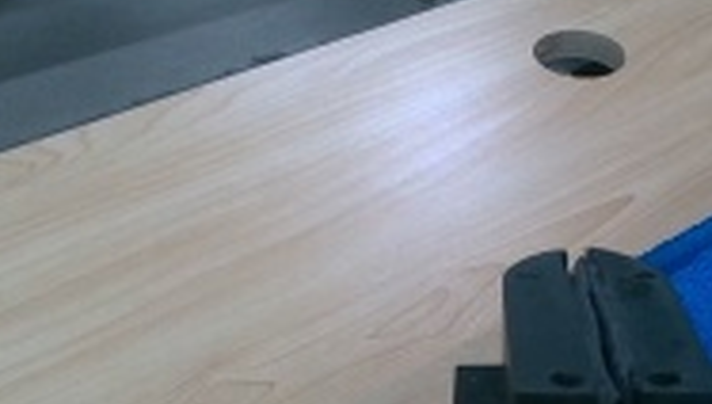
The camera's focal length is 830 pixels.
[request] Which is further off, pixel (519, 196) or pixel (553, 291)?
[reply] Seen from the camera, of pixel (519, 196) and pixel (553, 291) the further one is pixel (519, 196).
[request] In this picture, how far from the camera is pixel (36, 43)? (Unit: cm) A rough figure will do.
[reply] Pixel (36, 43) lies at roughly 166 cm from the camera.
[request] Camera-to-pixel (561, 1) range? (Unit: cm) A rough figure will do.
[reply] In this image, the depth of pixel (561, 1) is roughly 48 cm.
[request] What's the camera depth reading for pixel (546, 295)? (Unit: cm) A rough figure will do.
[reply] Pixel (546, 295) has a depth from the camera of 11 cm.
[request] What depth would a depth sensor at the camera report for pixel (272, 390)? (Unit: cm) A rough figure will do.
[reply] The camera sees pixel (272, 390) at a depth of 29 cm.
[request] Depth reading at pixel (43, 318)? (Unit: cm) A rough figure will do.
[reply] Pixel (43, 318) appears at a camera distance of 32 cm.
